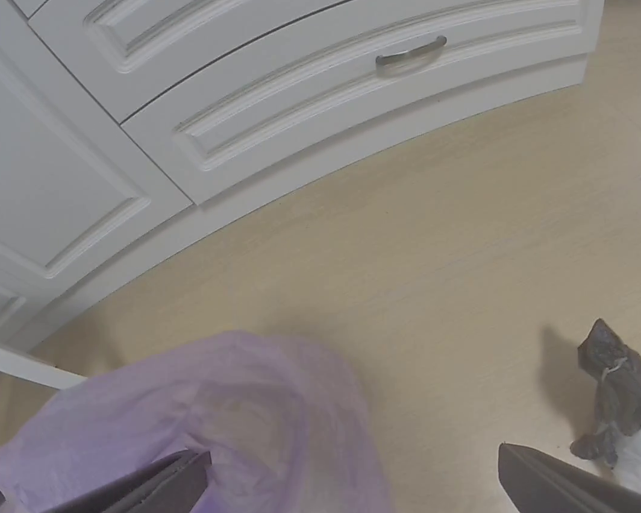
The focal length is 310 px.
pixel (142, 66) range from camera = 12.9 inches.
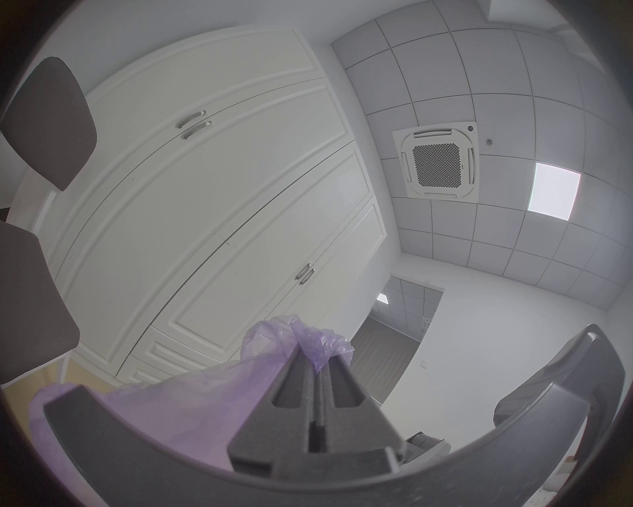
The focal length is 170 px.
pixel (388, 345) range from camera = 242.5 inches.
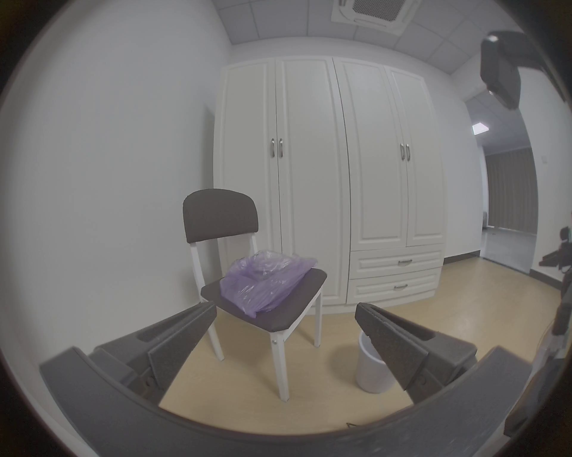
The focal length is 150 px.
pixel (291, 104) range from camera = 30.1 inches.
